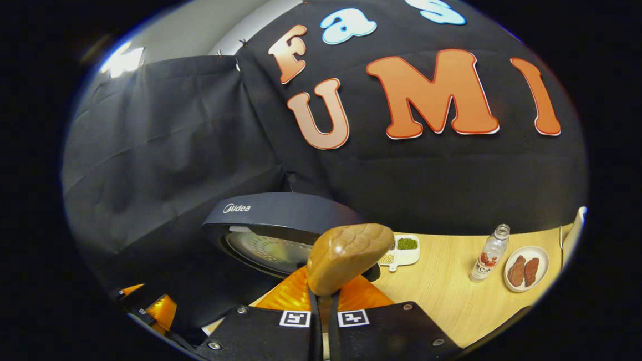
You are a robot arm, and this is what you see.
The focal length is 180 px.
Q: From where this photo was taken, how far away is the white divided dish @ (404,251)? Round it. Reply in plain English.
A: The white divided dish @ (404,251) sits 0.49 m from the camera.
Q: From where this photo was taken, how far away is the spoon @ (345,257)? Round it. Reply in plain English.
A: The spoon @ (345,257) sits 0.07 m from the camera.
Q: From where this photo was taken, how far away is the spot at pixel (227,70)? Round it. Reply in plain English.
A: The spot at pixel (227,70) sits 0.79 m from the camera.
Q: From where this photo was taken, how far away is the spot at pixel (440,207)? Round it. Reply in plain English.
A: The spot at pixel (440,207) sits 0.52 m from the camera.
Q: From where this photo was taken, how far away is the spot at pixel (304,110)? Round it. Reply in plain English.
A: The spot at pixel (304,110) sits 0.72 m from the camera.
Q: From where this photo was taken, how far away is the spot at pixel (406,123)? Round it. Reply in plain English.
A: The spot at pixel (406,123) sits 0.48 m from the camera.
Q: which one closer to camera, the spot at pixel (343,247) or the spot at pixel (419,171)? Reply in plain English.
A: The spot at pixel (343,247) and the spot at pixel (419,171) differ in depth, and the closer of them is the spot at pixel (343,247).
Q: Has the spot at pixel (304,74) got more than 0.43 m of space between it and the camera?
A: Yes.
